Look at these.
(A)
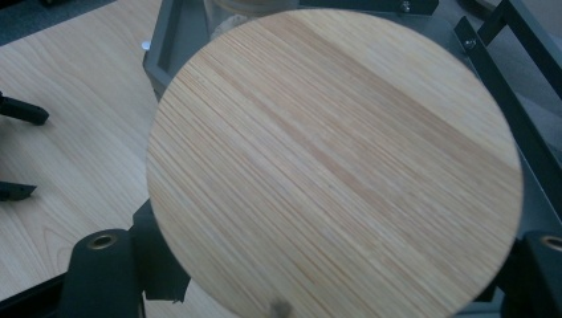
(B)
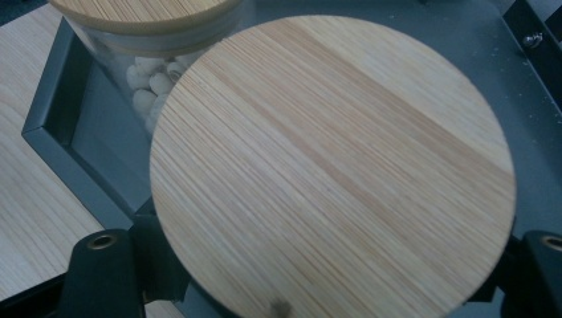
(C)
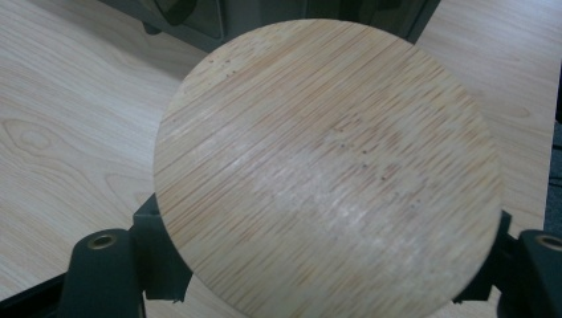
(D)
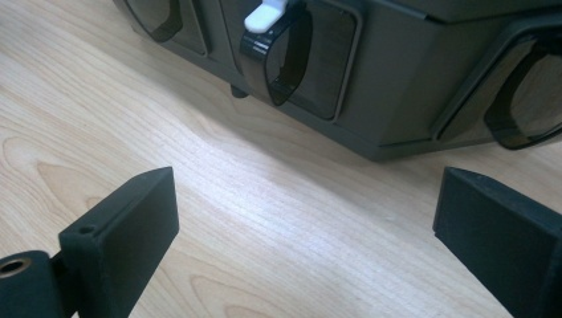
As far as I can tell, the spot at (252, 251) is 18cm from the camera.
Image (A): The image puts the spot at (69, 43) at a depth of 39cm.
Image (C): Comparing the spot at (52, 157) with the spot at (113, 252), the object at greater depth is the spot at (52, 157).
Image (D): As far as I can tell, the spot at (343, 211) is 19cm from the camera.
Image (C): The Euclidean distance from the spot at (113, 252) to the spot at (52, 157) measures 19cm.
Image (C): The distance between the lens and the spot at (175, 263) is 8cm.
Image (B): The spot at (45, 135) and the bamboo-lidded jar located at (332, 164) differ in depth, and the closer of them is the bamboo-lidded jar located at (332, 164).
